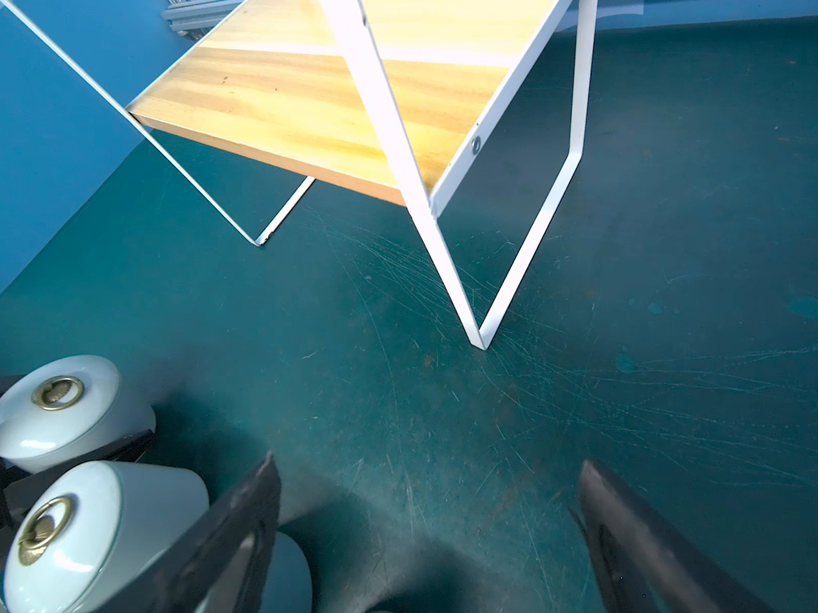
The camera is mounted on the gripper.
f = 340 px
<question>In your own frame, how far and which ways do you need to move to touch the domed lid at pixel (66, 535)?</question>
<answer>left by 20.0 centimetres / down by 11.2 centimetres / forward by 5.2 centimetres</answer>
<question>what's the forward distance to the white canister at pixel (69, 409) from the fingertips along the approach axis</question>
<answer>12.5 centimetres</answer>
<question>For alignment with the white canister at pixel (69, 409), would you move the gripper left or right?</question>
<answer>left</answer>
